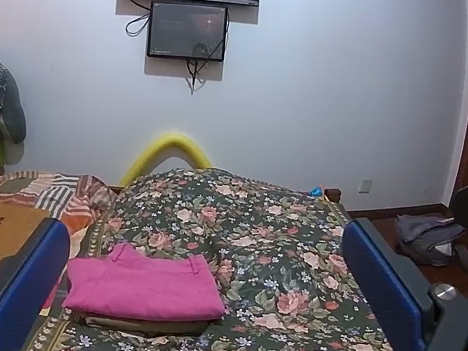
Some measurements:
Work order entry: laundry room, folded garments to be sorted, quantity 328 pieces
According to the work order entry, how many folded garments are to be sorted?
328 pieces
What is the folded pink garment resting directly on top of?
A darker olive-brown folded garment
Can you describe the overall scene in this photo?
A bed with a dark floral cover stands in a room with a pale wall, and folded clothing, pink on top, lies on it. A screen with dangling cables is mounted on the wall, and a curved yellow object rises behind the bed. Blue gripper jaws show at the left and right edges, and a grey bundle lies on the floor to the right.
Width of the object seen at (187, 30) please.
~41.0 centimetres.
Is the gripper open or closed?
Open
